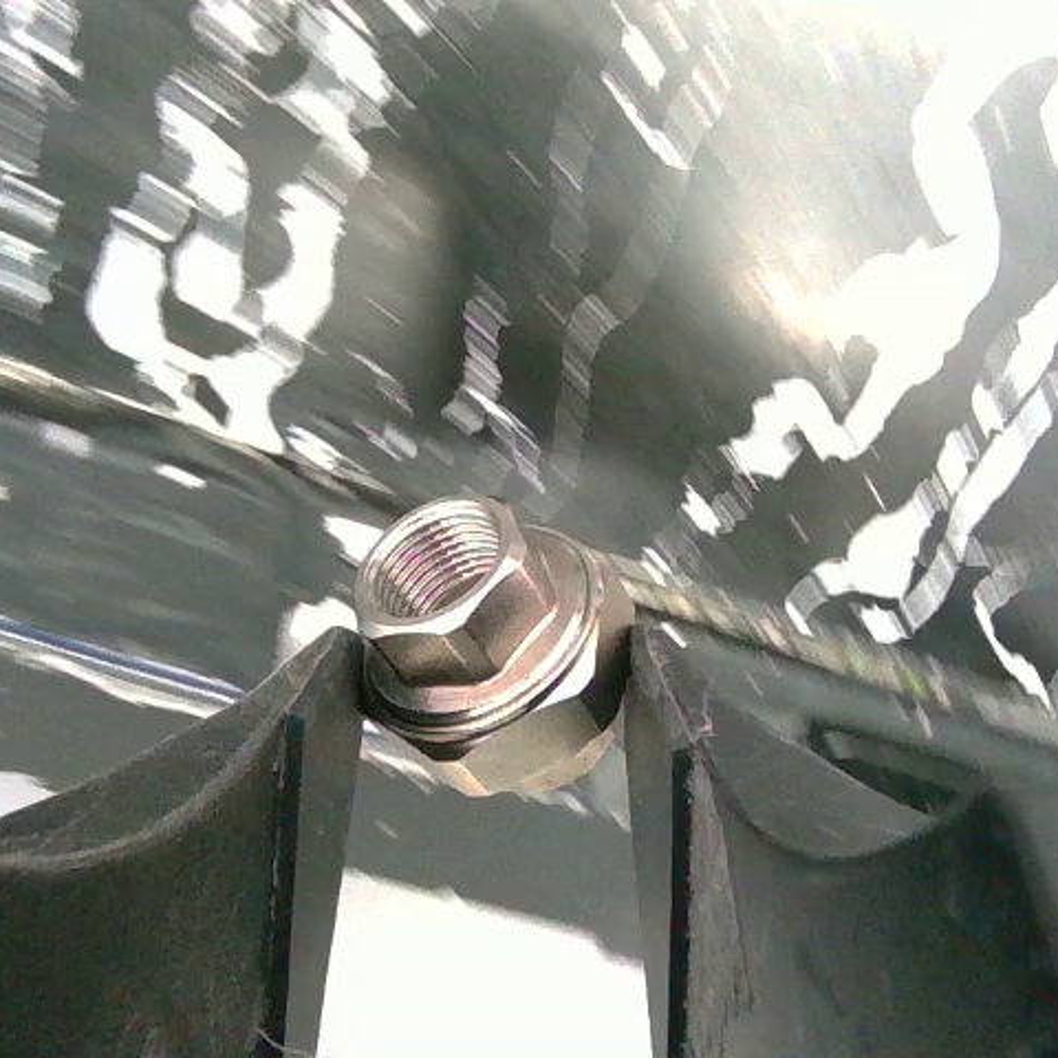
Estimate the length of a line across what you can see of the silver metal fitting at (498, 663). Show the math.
Real size: about 4.2 cm
Edge pixels: (484, 499), (510, 789)
Size in pixels = sqrt((510 - 484)^2 + (789 - 499)^2) = 291 px
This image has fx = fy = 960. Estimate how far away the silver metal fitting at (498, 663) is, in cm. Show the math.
Distance = focal length * real size / size in pixels = 960 * 4.2 / 291 = 13.9 cm
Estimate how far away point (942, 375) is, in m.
0.204
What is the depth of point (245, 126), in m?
0.183
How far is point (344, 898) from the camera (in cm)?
29.7
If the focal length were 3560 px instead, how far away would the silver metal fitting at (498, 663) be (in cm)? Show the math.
Distance = focal length * real size / size in pixels = 3560 * 4.2 / 291 = 51.4 cm
